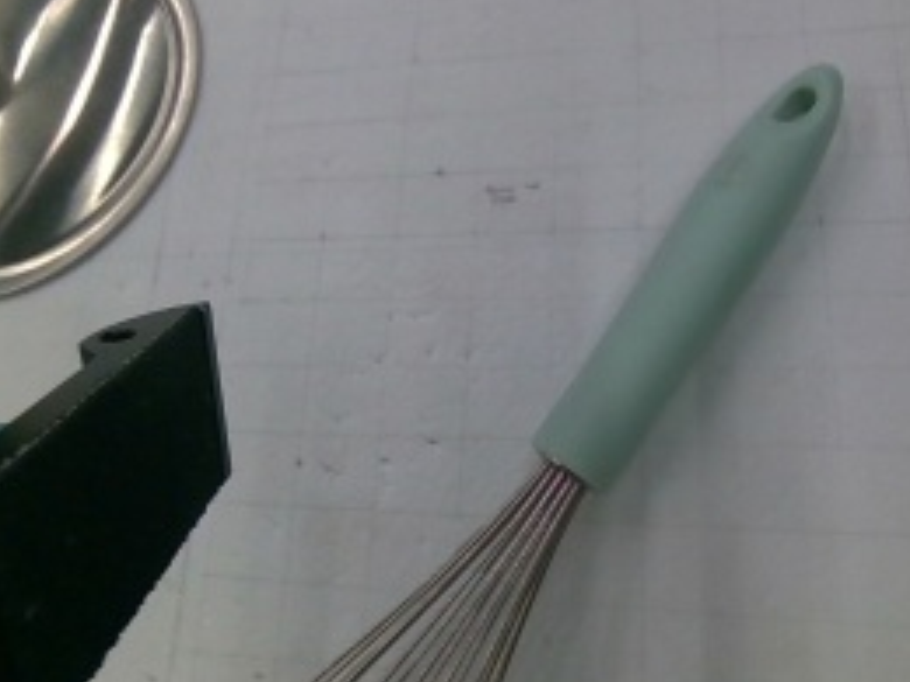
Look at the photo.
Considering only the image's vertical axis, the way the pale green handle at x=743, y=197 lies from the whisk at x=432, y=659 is up.
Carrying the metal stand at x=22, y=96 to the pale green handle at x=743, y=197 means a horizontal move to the right in the frame.
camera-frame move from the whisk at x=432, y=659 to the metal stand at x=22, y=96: 0.148 m left, 0.160 m up and 0.069 m forward
